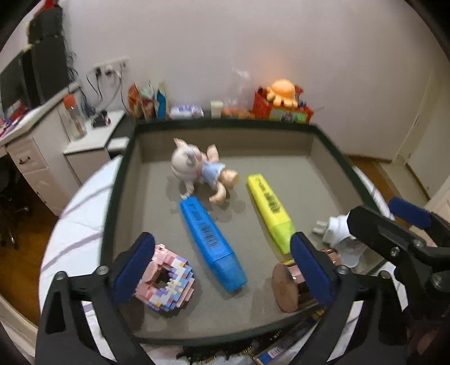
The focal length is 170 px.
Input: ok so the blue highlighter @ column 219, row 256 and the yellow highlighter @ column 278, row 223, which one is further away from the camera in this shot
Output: the yellow highlighter
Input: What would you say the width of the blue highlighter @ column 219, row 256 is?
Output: ~1.0 inches
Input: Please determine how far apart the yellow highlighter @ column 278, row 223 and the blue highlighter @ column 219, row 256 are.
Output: ~2.7 inches
